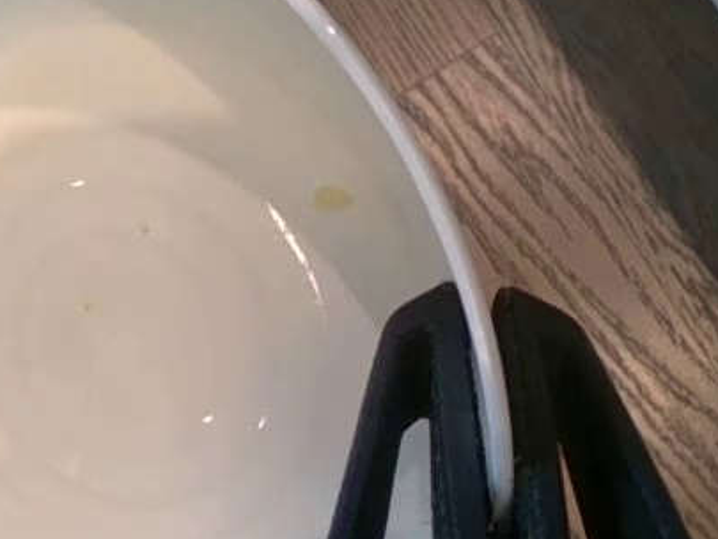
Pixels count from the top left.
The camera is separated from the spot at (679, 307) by 63.5 centimetres.
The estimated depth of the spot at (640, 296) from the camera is 63.7 centimetres.
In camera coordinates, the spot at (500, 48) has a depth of 65.6 centimetres.
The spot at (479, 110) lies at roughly 65.3 centimetres from the camera.
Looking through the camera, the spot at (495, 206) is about 64.4 centimetres away.
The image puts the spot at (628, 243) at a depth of 64.1 centimetres.
